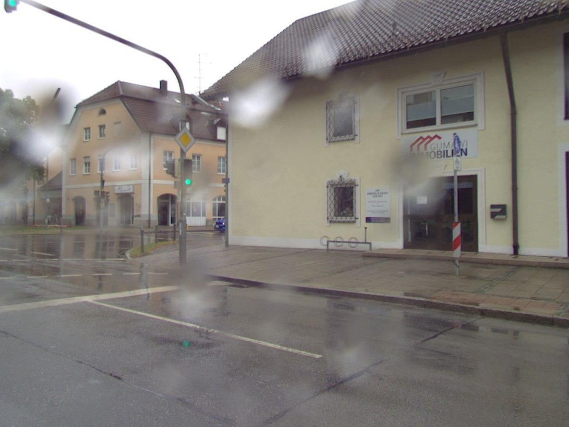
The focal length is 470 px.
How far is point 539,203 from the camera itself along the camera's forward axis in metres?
12.8

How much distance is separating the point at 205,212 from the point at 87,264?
11980 mm

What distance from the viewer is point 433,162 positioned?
1439cm

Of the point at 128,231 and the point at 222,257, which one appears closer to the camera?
the point at 222,257

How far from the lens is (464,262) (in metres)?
12.7

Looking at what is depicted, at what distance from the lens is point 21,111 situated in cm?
3705

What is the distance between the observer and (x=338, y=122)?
1691 cm

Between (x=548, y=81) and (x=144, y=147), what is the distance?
32.0 m

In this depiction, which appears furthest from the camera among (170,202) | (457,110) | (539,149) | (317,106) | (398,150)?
(170,202)

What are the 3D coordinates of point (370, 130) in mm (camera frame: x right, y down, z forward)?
(2777, -2635, 15579)

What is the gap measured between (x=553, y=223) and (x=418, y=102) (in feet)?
16.8

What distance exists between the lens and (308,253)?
1669 cm

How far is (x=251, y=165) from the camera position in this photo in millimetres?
18680

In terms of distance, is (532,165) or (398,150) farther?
(398,150)

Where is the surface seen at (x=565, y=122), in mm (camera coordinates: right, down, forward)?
(6965, -2220, 12446)

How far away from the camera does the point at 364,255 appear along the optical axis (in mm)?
15297

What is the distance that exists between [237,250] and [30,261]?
38739 millimetres

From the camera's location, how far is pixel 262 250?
18.0 meters

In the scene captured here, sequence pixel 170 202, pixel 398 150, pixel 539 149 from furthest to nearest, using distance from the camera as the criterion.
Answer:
pixel 170 202
pixel 398 150
pixel 539 149

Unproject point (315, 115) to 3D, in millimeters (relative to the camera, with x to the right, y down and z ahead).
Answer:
(1074, -3397, 16835)

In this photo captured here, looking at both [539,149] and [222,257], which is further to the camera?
[222,257]

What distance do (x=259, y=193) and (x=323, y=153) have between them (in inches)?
127

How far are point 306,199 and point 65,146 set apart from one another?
36145mm
